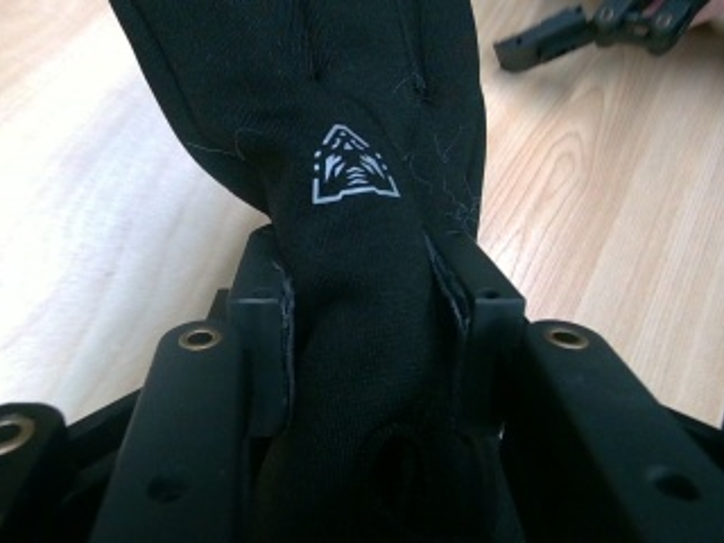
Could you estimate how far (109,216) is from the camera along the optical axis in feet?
0.60

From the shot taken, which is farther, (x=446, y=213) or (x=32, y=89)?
(x=32, y=89)

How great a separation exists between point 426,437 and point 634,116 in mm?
265

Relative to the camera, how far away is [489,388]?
0.290 feet

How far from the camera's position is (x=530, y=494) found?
75 mm

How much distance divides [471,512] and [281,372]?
42mm

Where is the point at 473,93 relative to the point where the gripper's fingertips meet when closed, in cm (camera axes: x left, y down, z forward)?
(-2.8, -4.9, 1.9)

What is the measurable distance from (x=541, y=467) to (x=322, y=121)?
0.07m

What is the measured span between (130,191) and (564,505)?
7.18 inches

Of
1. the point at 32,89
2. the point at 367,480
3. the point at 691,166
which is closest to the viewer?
the point at 367,480

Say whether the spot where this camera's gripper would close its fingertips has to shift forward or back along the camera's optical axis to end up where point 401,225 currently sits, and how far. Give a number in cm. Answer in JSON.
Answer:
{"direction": "back", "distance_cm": 1.7}

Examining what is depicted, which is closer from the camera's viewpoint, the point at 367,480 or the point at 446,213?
the point at 367,480

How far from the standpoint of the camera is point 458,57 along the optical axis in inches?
4.98

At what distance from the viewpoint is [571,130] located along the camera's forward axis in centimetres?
26.5

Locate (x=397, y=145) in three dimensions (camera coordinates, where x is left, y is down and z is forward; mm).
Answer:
(-8, -28, 110)

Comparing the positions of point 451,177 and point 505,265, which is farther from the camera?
point 505,265

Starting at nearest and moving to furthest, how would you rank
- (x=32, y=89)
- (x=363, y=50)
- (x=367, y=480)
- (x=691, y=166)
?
(x=367, y=480) < (x=363, y=50) < (x=32, y=89) < (x=691, y=166)

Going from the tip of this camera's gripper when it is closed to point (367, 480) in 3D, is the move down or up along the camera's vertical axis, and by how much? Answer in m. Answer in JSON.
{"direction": "down", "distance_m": 0.033}

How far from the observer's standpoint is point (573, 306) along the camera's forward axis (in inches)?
9.07

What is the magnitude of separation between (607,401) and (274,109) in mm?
79

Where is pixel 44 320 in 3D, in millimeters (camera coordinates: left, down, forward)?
(113, 17, 166)

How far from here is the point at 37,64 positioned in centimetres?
19.3

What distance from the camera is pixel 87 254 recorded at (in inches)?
6.95

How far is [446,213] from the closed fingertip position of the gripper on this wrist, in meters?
0.02

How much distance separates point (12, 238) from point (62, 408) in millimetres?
66

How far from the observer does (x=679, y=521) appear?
0.162 ft

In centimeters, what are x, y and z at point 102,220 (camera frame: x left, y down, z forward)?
(10.0, -2.0, 18.2)
